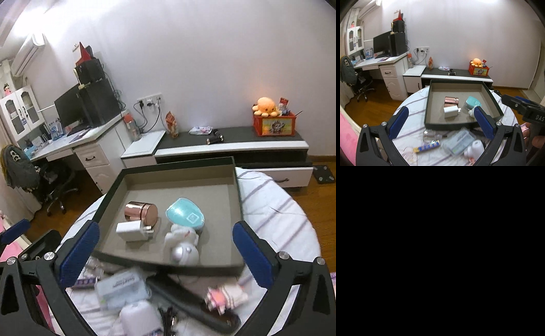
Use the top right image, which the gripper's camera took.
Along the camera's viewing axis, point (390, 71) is 0.928 m out.
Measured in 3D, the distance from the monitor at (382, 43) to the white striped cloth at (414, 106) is 1.487 m.
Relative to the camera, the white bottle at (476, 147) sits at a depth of 0.134 m.
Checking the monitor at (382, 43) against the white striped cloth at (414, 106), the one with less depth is the white striped cloth.
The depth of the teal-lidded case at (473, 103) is 0.285 m.
